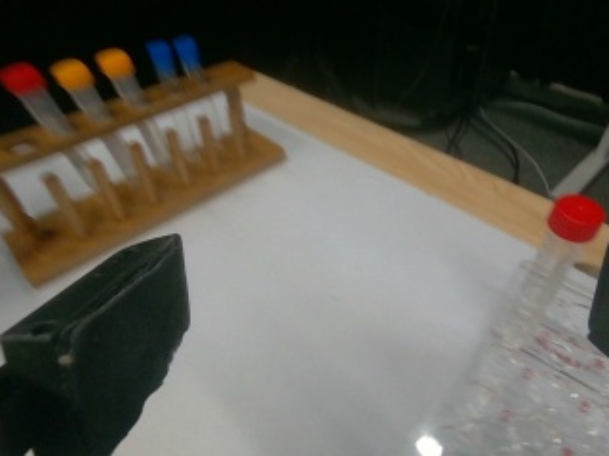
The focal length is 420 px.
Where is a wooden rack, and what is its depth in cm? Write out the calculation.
Position in the image: (56, 240)
Edge pixels: (4, 214), (239, 97)
Apparent span = √((239 − 4)² + (214 − 97)²) = 263 px
Physical span ≈ 21.3 cm
Distance from the camera = focal length × physical span ÷ apparent span = 420 × 21.3 ÷ 263 = 34.0 cm
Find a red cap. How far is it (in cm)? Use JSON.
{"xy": [577, 215], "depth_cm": 17.6}
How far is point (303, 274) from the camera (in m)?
0.32
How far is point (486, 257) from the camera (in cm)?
33.0
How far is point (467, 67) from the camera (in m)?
1.57
